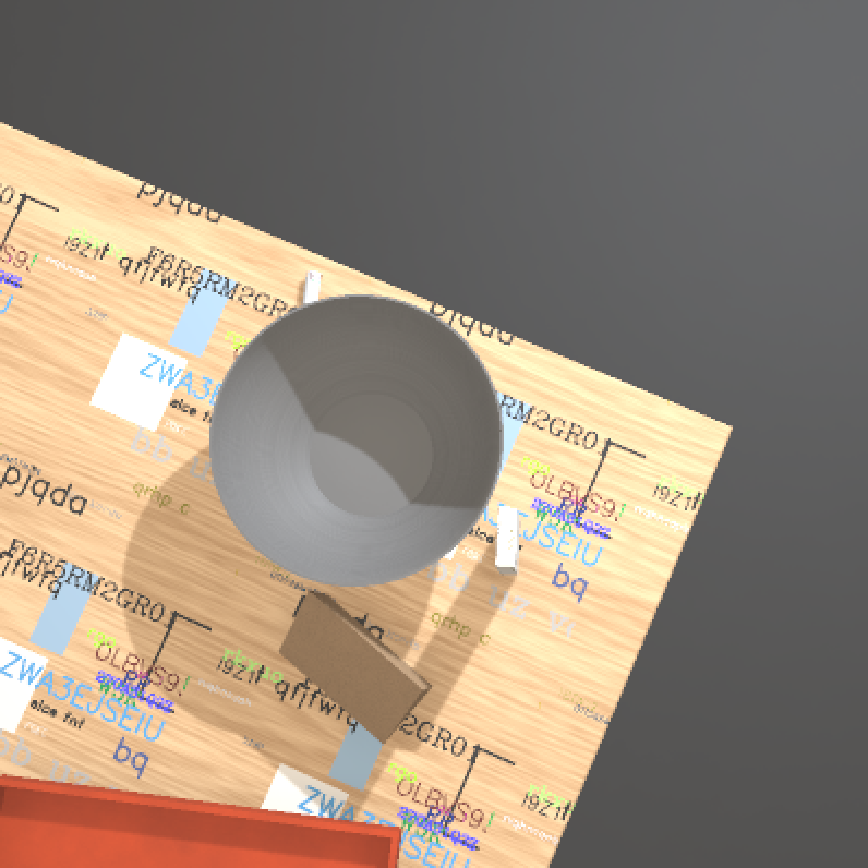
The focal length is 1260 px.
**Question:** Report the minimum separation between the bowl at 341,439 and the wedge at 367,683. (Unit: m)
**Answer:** 0.01 meters

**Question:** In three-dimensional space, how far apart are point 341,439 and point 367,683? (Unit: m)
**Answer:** 0.23 meters

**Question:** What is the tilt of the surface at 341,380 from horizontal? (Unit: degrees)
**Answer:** 43 deg

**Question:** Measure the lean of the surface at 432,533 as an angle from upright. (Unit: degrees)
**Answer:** 38 deg

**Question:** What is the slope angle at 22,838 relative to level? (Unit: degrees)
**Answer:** 0 deg

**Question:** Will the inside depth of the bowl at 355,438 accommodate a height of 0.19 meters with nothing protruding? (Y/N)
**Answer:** N

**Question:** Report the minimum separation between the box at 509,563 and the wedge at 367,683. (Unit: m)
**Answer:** 0.12 meters

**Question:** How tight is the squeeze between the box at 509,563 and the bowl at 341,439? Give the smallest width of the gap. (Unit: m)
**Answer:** 0.01 meters

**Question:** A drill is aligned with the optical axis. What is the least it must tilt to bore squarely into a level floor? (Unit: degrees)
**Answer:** 11 deg

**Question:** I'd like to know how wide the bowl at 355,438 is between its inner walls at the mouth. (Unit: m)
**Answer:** 0.25 meters

